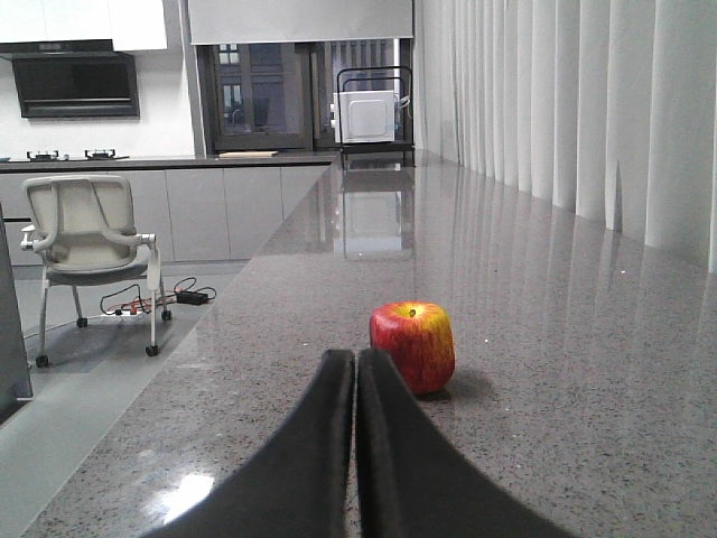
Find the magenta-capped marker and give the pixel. Magenta-capped marker not visible
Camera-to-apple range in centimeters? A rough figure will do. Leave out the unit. 42
